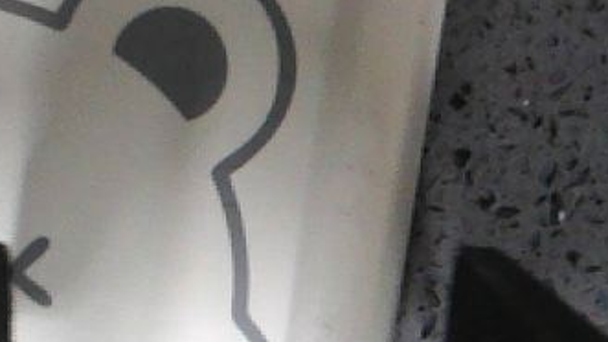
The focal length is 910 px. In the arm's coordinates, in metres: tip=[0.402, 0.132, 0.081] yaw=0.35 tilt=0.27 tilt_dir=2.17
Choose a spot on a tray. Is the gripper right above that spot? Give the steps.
Tray: at (103, 8)
Going straight down, the gripper lands at: (241, 278)
Offset right in the image ≈ -0.021 m
Offset up in the image ≈ 0.039 m
Image right, in the arm's axes = (cos(yaw), sin(yaw)) = (cos(0.35), sin(0.35)) = (0.939, 0.343)
Image up, in the arm's axes = (-sin(yaw), cos(yaw)) = (-0.343, 0.939)
Move = offset right × image right + offset up × image up = -0.021 × (0.939, 0.343) + 0.039 × (-0.343, 0.939) = (-0.033, 0.029) m
Goal = tip + move = (0.402, 0.132) + (-0.033, 0.029) = (0.369, 0.161) m
Length of the move = √((-0.033)² + 0.029²) = 0.044 m
Lined up (within 0.02 m)? 0.044 ≥ 0.02, so no
